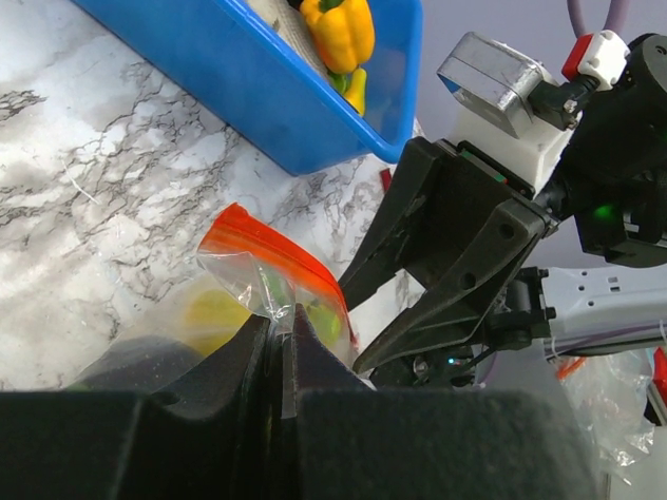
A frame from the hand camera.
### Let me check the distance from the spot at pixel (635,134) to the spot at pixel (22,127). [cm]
38.5

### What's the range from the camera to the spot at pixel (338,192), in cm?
55.8

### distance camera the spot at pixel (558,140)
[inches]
8.4

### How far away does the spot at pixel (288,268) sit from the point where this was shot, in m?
0.157

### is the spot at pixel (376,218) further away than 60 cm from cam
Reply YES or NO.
NO

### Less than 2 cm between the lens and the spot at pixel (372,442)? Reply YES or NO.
NO

